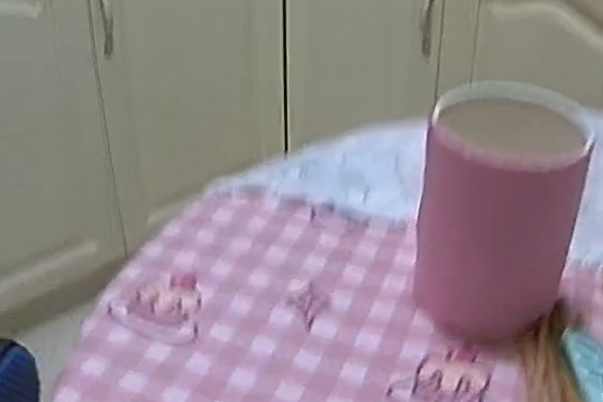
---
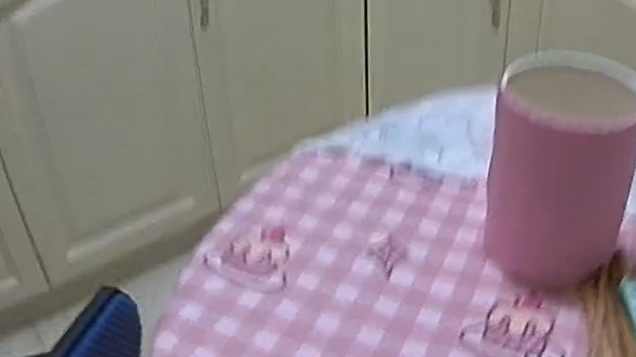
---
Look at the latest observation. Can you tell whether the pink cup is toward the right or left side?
right
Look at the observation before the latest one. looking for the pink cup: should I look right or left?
right
